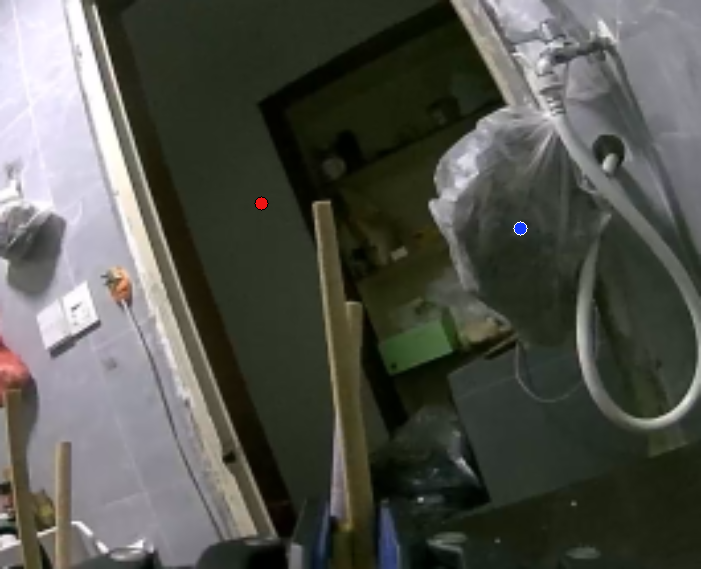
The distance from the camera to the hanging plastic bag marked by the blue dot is 71 centimetres.
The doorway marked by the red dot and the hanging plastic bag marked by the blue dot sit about 176 centimetres from each other.
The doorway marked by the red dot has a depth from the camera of 236 centimetres.
